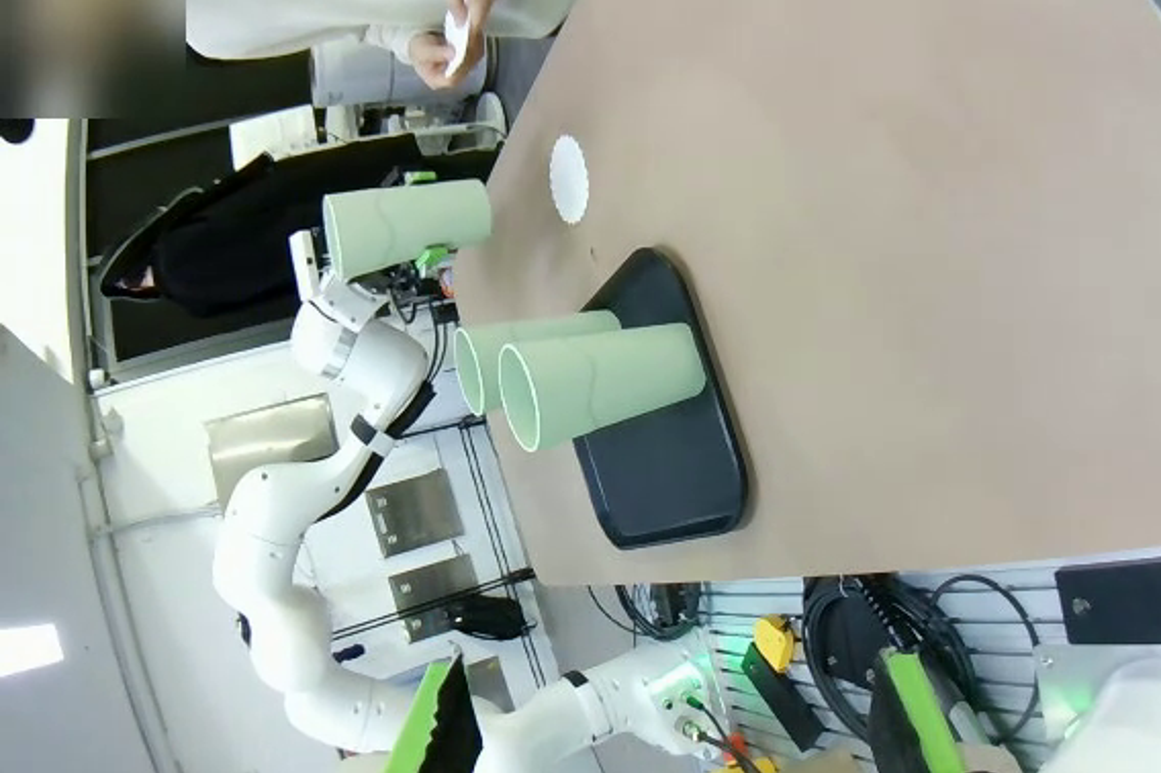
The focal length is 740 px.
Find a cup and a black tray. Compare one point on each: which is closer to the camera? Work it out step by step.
Cup: at (565, 387), depth ≈ 54.7 cm
Black tray: at (665, 471), depth ≈ 73.2 cm
Depths: 54.7 < 73.2
Closer to the camera: cup
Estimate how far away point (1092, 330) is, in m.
0.310
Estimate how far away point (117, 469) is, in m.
3.573
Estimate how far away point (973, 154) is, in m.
0.339
